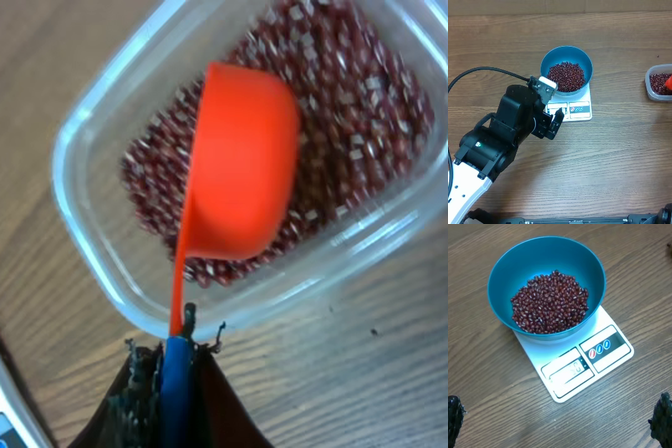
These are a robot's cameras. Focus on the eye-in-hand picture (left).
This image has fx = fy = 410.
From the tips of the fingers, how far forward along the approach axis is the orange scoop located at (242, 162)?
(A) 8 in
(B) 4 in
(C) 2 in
(C) 2 in
